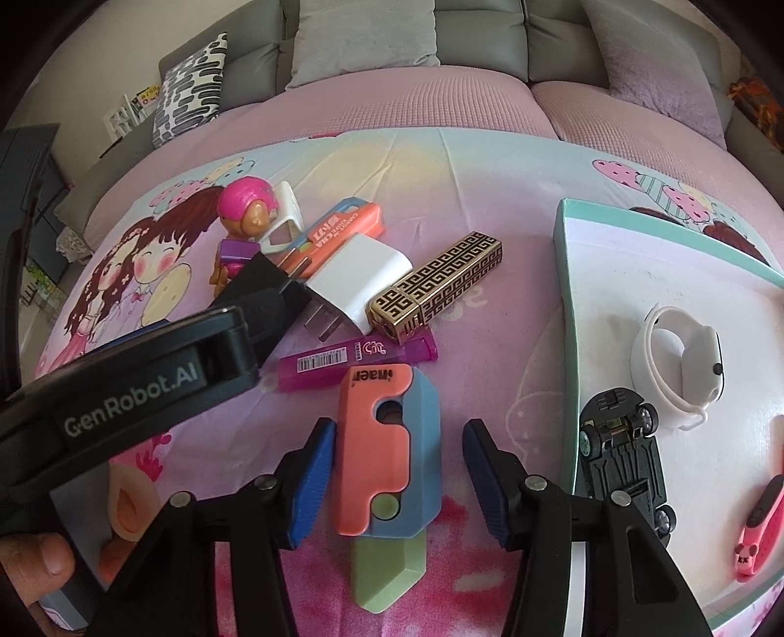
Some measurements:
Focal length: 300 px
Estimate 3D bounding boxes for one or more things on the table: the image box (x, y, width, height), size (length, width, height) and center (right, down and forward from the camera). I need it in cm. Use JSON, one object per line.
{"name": "gold patterned lipstick", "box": [367, 232, 136, 112], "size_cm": [8.0, 2.2, 2.1], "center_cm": [2.5, -1.8, 14.7]}

